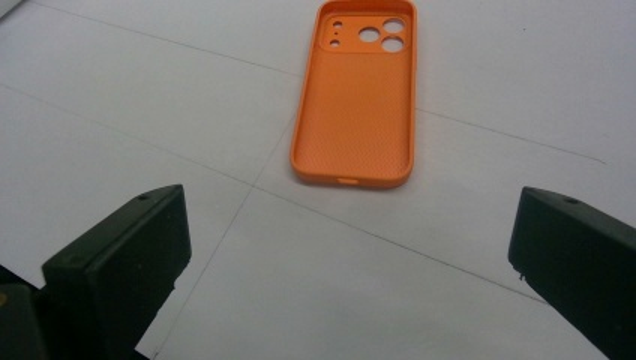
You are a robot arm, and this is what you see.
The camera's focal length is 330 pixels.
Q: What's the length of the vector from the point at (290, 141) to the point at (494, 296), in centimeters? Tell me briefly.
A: It's about 14.9 centimeters.
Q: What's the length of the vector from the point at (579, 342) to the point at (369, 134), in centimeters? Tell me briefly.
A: It's about 15.3 centimeters.
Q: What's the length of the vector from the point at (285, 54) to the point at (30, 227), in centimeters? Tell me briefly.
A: It's about 21.5 centimeters.
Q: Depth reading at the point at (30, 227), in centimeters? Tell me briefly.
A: Depth: 21.5 centimeters.
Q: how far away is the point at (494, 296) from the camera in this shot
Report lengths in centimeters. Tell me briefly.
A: About 16.6 centimeters from the camera.
